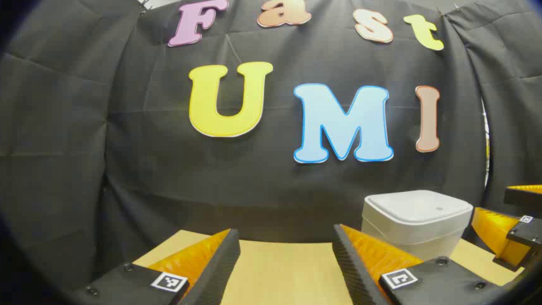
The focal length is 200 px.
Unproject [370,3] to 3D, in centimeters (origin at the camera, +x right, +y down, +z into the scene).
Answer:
(47.7, -82.0, 62.5)

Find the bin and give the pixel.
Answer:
[415,224]

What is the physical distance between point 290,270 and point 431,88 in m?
0.969

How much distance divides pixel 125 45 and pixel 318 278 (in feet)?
5.248

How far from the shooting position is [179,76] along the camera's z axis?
79.9 centimetres

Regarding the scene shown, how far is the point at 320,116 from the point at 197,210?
675 millimetres

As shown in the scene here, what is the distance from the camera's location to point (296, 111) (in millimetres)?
736

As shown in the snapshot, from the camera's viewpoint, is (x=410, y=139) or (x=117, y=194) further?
(x=117, y=194)

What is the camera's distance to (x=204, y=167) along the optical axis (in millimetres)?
797

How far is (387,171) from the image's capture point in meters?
0.660

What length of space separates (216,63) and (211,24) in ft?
0.976

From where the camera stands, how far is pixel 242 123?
75.4 cm

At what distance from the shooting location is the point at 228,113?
0.771 m

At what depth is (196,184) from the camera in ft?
2.634

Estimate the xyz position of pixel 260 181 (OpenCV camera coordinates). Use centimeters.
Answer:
(-3.9, 12.6, 76.9)

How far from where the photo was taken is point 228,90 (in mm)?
768
